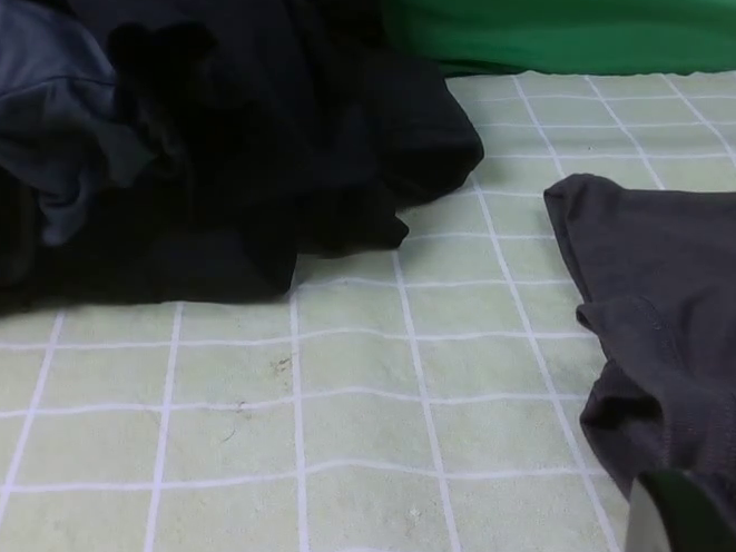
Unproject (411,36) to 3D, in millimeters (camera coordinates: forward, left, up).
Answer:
(640, -27, 152)

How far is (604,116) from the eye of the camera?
0.596 metres

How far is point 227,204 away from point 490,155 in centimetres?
19.9

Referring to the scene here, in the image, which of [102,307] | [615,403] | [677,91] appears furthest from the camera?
[677,91]

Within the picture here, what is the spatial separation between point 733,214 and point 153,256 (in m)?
0.274

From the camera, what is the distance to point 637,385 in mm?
337

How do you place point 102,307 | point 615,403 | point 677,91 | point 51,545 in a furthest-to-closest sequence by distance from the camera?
1. point 677,91
2. point 102,307
3. point 615,403
4. point 51,545

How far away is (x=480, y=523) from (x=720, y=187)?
0.913 ft

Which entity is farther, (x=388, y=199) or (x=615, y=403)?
(x=388, y=199)

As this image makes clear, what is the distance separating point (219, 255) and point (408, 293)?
3.25 inches

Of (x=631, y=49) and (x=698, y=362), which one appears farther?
(x=631, y=49)

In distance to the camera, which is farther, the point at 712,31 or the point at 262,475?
the point at 712,31

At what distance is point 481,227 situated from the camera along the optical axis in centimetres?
48.1

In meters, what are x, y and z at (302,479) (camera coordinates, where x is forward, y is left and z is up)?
(0.333, 0.022, -0.068)

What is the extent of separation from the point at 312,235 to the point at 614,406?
15.8 centimetres

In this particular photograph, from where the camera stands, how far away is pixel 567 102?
61.1 centimetres

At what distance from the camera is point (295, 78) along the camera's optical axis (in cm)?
40.0

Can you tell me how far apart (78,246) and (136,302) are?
0.132ft

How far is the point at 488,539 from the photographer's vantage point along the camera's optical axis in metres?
0.313

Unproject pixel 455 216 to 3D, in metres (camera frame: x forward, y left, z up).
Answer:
(0.490, -0.043, 0.029)

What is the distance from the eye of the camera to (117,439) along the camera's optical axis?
347 millimetres

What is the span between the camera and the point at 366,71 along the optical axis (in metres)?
0.504

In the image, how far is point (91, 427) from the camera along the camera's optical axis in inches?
13.87
